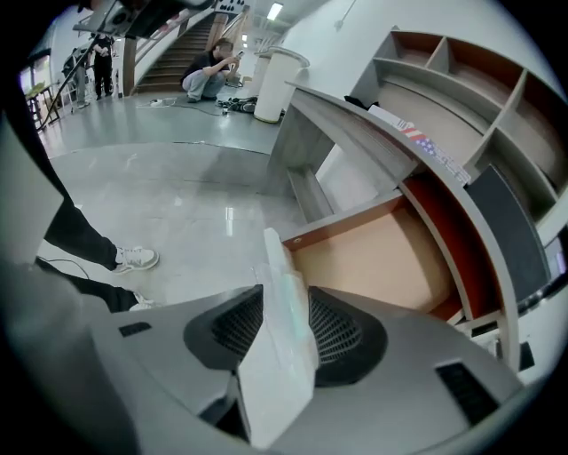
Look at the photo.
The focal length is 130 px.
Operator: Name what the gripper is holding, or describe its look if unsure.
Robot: A pale, whitish, elongated item
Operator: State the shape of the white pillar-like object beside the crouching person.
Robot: Roughly cylindrical
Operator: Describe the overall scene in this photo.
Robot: A gripper is in front of a grey desk with an open drawer and shelves above it, in a bright indoor space with a shiny floor. Someone's legs in dark trousers and light shoes are on the left. In the background, a person crouches near a staircase and other people stand farther away.
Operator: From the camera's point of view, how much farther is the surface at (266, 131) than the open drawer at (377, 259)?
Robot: Estimated 89.3cm.
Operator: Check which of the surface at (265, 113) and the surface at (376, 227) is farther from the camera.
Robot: The surface at (265, 113) is the farther one.
